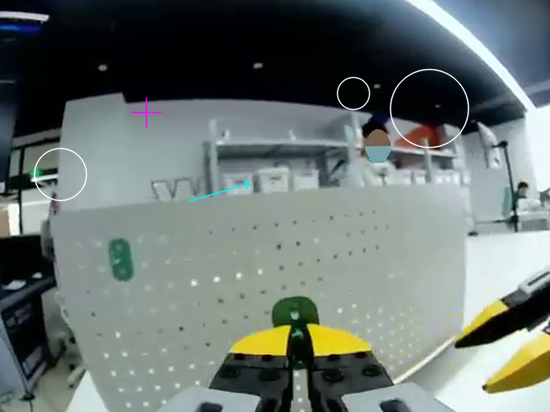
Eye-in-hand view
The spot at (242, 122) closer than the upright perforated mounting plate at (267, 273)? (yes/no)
No.

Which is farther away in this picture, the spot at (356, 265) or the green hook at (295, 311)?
spot at (356, 265)

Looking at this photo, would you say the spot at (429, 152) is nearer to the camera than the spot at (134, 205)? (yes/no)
No.

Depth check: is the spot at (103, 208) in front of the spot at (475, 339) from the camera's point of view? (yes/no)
No.

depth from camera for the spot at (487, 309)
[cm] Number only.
12.8

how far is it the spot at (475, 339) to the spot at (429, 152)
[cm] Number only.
405.7

